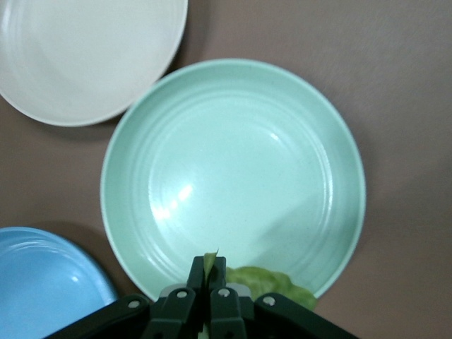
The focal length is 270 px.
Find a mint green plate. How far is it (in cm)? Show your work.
Position in the image: (233, 176)
Opposite edges: (101, 179), (363, 177)
Size in the image = sqrt((363 - 101)^2 + (179 - 177)^2) = 262 px
True size ≈ 19.3 cm
Depth = focal length * true size / size in the image = 270 * 19.3 / 262 = 19.9 cm
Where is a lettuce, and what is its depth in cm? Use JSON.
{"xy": [271, 282], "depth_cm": 15.3}
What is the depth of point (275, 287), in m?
0.150
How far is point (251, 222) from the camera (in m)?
0.212
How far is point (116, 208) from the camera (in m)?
0.215
